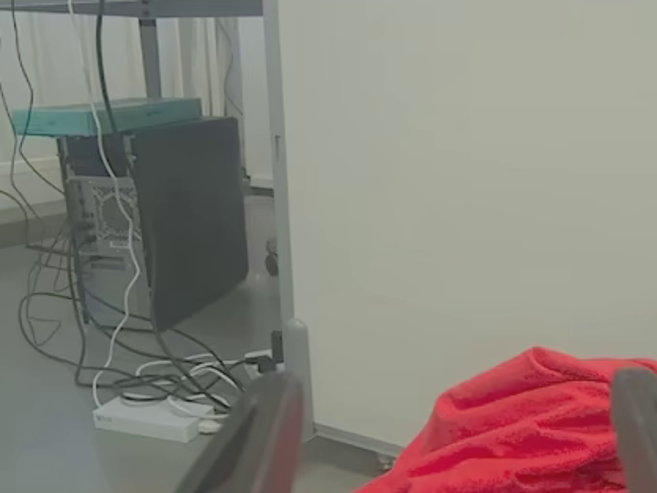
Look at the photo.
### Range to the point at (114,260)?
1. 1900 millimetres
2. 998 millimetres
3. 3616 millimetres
1. 1900 millimetres

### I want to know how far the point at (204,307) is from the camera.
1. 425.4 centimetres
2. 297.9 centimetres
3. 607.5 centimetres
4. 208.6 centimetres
4. 208.6 centimetres

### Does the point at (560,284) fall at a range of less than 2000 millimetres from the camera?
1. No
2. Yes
2. Yes

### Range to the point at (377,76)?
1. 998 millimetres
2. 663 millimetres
1. 998 millimetres

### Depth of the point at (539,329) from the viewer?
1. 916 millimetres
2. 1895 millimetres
1. 916 millimetres

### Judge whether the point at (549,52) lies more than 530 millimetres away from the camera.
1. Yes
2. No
1. Yes

